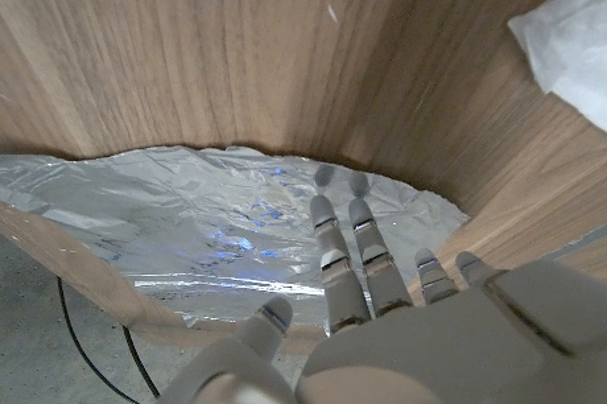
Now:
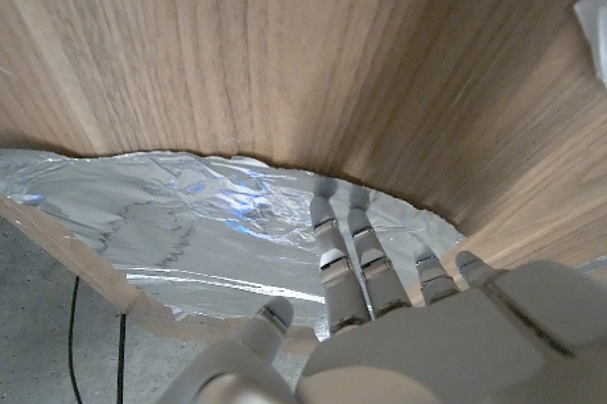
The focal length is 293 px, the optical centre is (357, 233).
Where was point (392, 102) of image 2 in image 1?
[362, 109]
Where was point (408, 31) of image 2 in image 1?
[369, 48]
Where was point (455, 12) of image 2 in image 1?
[409, 31]
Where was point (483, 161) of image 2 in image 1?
[450, 159]
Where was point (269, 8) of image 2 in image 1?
[245, 33]
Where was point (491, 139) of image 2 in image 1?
[455, 138]
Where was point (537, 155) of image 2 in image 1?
[498, 150]
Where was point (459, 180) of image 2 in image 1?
[431, 176]
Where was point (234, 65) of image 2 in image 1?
[216, 83]
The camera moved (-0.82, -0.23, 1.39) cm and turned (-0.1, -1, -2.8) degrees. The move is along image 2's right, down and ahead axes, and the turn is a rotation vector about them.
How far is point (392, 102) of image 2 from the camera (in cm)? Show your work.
In image 1: (362, 109)
Lens distortion: small, but non-square pixels can throw off triangulation
Depth ≈ 13.1 cm
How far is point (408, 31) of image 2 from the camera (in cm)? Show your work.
In image 1: (369, 48)
Lens distortion: small, but non-square pixels can throw off triangulation
Depth ≈ 10.6 cm
